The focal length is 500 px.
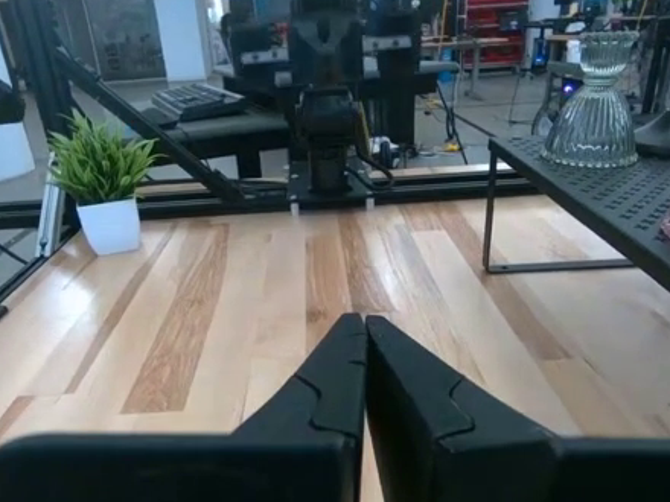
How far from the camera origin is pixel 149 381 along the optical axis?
0.374m

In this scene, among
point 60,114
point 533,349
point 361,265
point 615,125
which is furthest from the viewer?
point 60,114

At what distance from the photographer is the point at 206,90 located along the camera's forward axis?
1.216 metres

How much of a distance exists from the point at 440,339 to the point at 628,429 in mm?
141

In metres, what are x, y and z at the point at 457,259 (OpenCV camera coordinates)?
(0.132, 0.009, 0.541)

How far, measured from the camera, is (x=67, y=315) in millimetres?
466

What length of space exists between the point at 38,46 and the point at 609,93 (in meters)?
0.622

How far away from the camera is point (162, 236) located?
2.092 feet

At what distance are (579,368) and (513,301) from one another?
9.9 centimetres

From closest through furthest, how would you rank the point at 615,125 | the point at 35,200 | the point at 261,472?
the point at 261,472, the point at 615,125, the point at 35,200

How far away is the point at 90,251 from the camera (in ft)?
1.968

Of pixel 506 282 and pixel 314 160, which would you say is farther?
pixel 314 160

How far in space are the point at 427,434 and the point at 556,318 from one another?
1.343 feet

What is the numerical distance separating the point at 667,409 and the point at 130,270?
507 mm

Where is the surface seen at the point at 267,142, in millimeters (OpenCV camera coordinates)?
(-136, -218, 988)

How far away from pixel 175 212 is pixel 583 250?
52.3cm

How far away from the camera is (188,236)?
0.633 meters

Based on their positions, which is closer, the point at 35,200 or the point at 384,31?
the point at 384,31

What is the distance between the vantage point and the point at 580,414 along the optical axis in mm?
326

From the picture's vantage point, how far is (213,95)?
1.122 meters

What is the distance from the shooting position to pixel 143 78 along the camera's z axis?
3.834m

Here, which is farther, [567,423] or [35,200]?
[35,200]

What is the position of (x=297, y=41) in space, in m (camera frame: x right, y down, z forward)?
(-0.036, -0.201, 0.474)
